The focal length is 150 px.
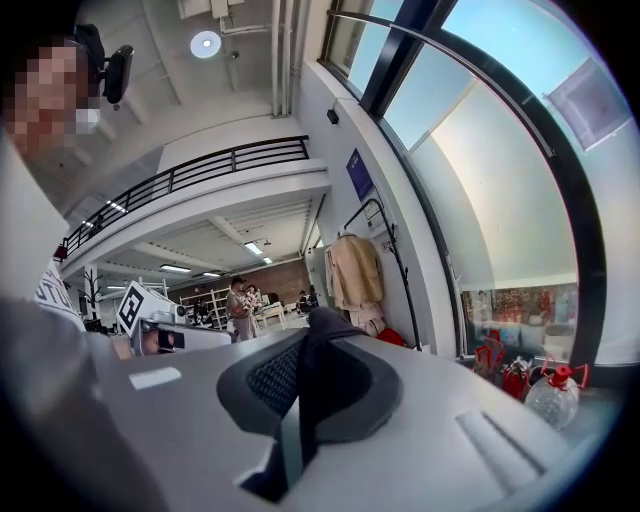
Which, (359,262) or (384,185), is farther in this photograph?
(359,262)

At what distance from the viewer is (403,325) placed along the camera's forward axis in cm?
127.8

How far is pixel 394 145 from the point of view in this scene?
112.6 centimetres

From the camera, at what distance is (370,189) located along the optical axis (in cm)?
128.9

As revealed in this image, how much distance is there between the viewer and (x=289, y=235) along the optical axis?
4776mm

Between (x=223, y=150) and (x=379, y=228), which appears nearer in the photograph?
(x=379, y=228)

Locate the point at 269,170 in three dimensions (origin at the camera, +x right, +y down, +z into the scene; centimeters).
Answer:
(-72.0, -124.0, 200.4)

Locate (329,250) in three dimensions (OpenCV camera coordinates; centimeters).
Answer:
(11.2, -4.2, 153.2)

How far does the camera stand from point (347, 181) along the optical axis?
66.46 inches

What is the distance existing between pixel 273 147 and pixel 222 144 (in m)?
1.077

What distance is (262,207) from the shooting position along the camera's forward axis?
9.196 ft

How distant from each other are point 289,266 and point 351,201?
4.722 meters

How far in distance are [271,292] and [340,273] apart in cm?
495.1

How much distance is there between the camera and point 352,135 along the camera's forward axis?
4.185ft

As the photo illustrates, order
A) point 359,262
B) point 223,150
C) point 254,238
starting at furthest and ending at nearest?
1. point 254,238
2. point 223,150
3. point 359,262

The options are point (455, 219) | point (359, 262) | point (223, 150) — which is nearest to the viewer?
point (455, 219)

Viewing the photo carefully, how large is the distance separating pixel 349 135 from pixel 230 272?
6449 mm

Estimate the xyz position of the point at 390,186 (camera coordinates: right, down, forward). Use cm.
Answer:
(56.2, -53.2, 105.7)

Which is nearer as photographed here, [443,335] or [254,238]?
[443,335]

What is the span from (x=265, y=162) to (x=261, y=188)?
0.759 m

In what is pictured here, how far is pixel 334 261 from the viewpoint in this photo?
4.897 feet

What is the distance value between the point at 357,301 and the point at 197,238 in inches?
149.13

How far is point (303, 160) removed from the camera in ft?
6.951
